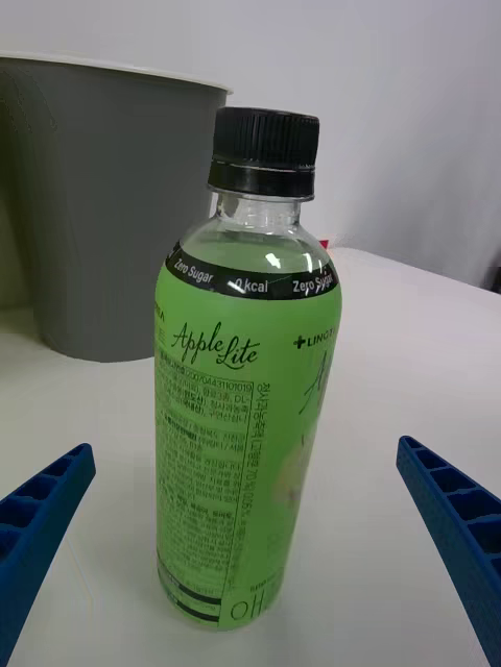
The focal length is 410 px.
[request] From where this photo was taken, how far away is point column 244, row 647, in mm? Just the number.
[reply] 174
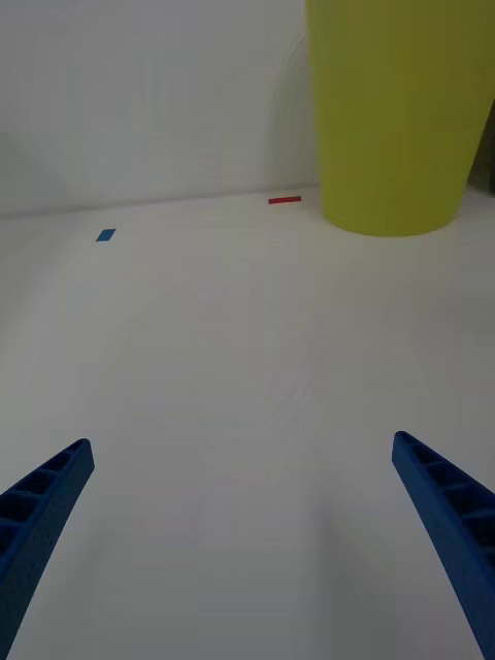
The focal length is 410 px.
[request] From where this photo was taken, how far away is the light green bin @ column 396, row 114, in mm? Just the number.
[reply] 363
